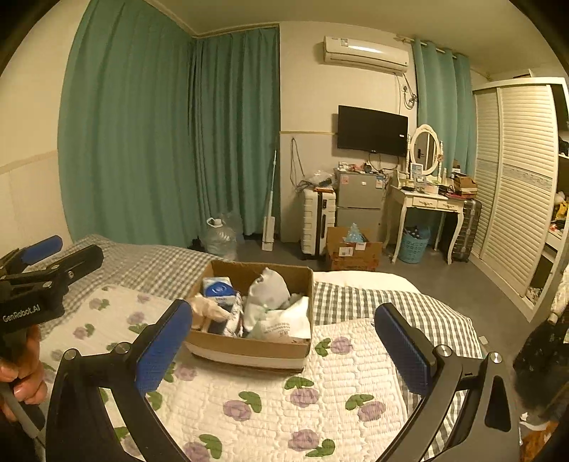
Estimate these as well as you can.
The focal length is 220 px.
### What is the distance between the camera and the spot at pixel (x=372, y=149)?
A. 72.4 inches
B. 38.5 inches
A

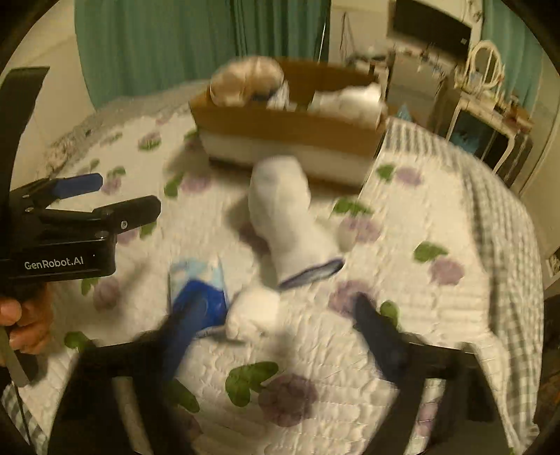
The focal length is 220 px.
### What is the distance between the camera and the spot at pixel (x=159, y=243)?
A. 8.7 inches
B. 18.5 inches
A

